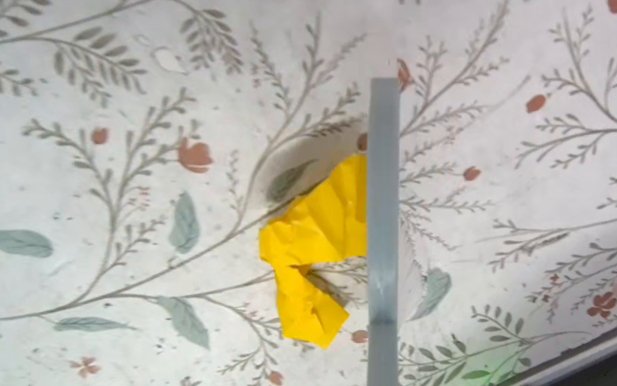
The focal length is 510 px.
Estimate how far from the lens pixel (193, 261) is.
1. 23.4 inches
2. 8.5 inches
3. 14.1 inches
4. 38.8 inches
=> 2
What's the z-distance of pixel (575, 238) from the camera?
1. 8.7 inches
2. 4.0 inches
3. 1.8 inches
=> 1
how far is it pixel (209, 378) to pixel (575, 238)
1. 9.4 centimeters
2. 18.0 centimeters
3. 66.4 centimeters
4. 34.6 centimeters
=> 2
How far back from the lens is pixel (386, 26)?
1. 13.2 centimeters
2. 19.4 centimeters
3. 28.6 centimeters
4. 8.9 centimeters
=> 2
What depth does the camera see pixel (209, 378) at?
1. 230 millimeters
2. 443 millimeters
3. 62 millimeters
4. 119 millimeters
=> 1
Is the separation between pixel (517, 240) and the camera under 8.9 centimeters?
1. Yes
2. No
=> 2
